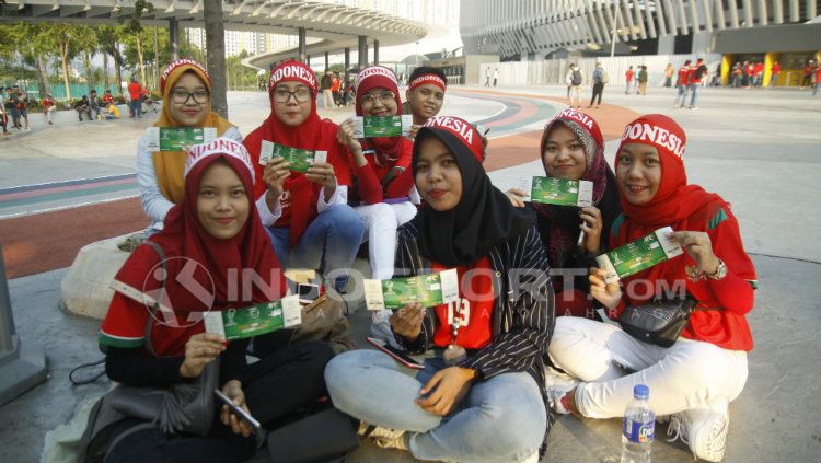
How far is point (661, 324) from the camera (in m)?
2.582
